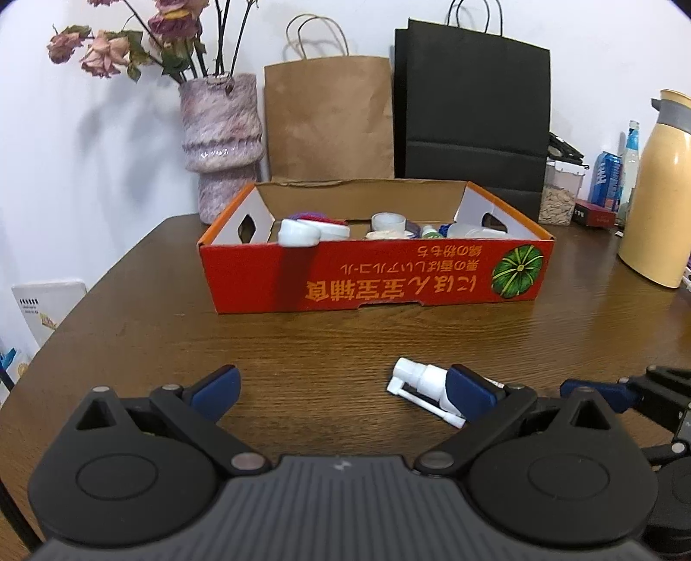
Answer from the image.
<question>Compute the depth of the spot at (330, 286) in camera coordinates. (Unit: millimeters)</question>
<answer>270 millimeters</answer>
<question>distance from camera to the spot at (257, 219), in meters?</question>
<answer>0.400 meters</answer>
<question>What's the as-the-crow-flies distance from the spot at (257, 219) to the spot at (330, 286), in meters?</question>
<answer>0.186 meters</answer>
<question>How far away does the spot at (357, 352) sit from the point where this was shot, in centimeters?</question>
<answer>24.3 centimeters</answer>
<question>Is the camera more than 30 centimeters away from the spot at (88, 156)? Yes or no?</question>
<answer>Yes</answer>
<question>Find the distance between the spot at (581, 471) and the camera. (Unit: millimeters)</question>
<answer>45 millimeters</answer>
